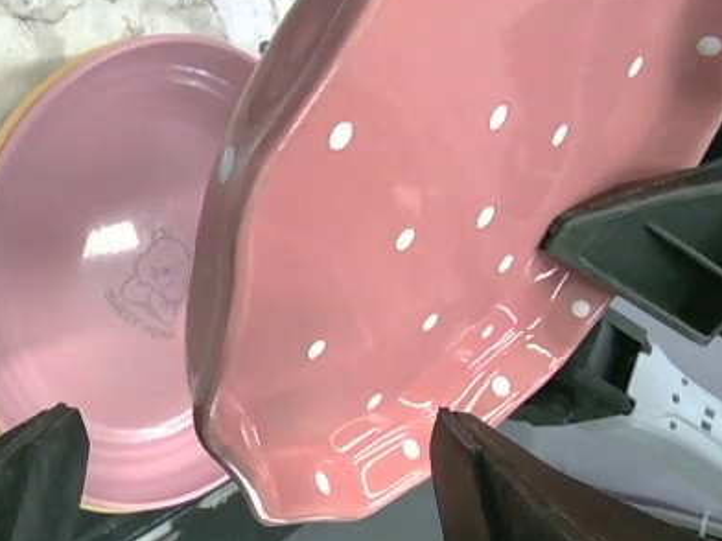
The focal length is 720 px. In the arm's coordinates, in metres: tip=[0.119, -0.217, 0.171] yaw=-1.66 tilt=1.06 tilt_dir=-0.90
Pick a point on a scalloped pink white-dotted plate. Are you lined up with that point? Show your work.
Scalloped pink white-dotted plate: pixel (501, 52)
Going straight down, the gripper lands at: (221, 418)
Offset right in the picture ≈ 0.054 m
Offset up in the picture ≈ 0.077 m
Picture right, in the arm's axes = (cos(yaw), sin(yaw)) = (cos(-1.66), sin(-1.66)) = (-0.089, -0.996)
Picture up, in the arm's axes = (-sin(yaw), cos(yaw)) = (0.996, -0.089)
Move = offset right × picture right + offset up × picture up = 0.054 × (-0.089, -0.996) + 0.077 × (0.996, -0.089) = (0.072, -0.061) m
New position = tip + move = (0.119, -0.217) + (0.072, -0.061) = (0.191, -0.278) m
Length of the move = √(0.072² + (-0.061)²) = 0.094 m
Lined up (within 0.02 m)? 0.094 ≥ 0.02, so no
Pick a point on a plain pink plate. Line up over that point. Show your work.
Plain pink plate: pixel (85, 221)
Going straight down, the gripper lands at: (221, 418)
Offset right in the picture ≈ 0.072 m, ignoring height (the point only appears left of the landing spot because of the viewpoint)
Offset up in the picture ≈ 0.032 m
Picture right, in the arm's axes = (cos(yaw), sin(yaw)) = (cos(-1.66), sin(-1.66)) = (-0.089, -0.996)
Picture up, in the arm's axes = (-sin(yaw), cos(yaw)) = (0.996, -0.089)
Move = offset right × picture right + offset up × picture up = 0.072 × (-0.089, -0.996) + 0.032 × (0.996, -0.089) = (0.025, -0.075) m
New position = tip + move = (0.119, -0.217) + (0.025, -0.075) = (0.144, -0.292) m
Length of the move = √(0.025² + (-0.075)²) = 0.079 m
Lined up before the move (within 0.02 m)? 0.079 ≥ 0.02, so no
